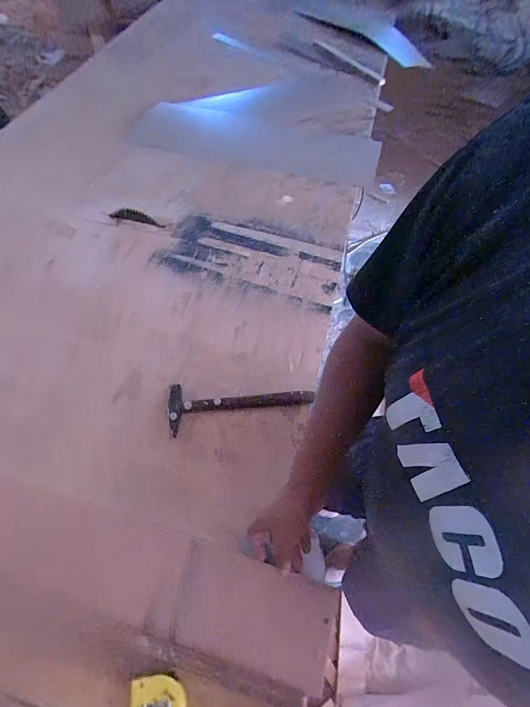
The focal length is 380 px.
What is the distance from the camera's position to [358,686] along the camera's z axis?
1031 millimetres

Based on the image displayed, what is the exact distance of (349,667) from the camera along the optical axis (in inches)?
41.94

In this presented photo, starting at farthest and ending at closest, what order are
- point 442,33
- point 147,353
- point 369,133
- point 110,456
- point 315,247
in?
point 442,33 > point 369,133 > point 315,247 > point 147,353 > point 110,456

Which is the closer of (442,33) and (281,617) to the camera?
(281,617)

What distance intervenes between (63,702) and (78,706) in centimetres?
2.1

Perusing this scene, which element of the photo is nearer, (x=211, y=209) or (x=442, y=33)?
(x=211, y=209)

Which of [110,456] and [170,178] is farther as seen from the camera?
[170,178]

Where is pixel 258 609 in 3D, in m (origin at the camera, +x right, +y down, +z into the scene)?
(-0.010, 0.365, 0.536)

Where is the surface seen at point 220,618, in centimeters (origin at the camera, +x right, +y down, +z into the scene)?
(-6.2, 37.5, 53.2)

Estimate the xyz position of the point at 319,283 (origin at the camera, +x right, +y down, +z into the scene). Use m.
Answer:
(0.129, -0.166, 0.886)

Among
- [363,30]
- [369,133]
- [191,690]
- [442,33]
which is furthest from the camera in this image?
[442,33]

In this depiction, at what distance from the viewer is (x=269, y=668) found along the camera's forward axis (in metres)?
0.499

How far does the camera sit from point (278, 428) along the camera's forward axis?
2.272 feet

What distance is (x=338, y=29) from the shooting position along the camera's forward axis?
53.56 inches

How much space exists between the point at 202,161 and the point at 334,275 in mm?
492

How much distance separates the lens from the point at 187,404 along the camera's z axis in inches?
27.67

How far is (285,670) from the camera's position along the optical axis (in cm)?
49.7

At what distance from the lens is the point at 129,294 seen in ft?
2.655

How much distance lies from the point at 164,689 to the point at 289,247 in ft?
2.830

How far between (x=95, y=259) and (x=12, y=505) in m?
0.533

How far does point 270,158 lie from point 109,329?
2.813 ft

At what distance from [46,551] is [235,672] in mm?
333

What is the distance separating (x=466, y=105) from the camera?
7.363 feet
